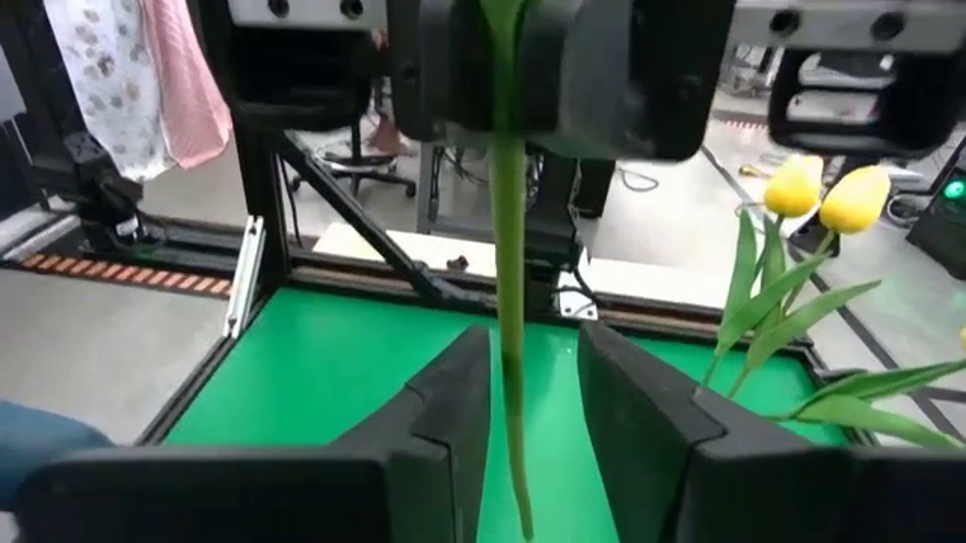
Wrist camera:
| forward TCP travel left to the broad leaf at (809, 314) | 22.1 cm |
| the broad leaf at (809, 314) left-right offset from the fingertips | right: 22.5 cm |
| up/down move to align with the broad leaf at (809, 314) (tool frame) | down: 9.8 cm |
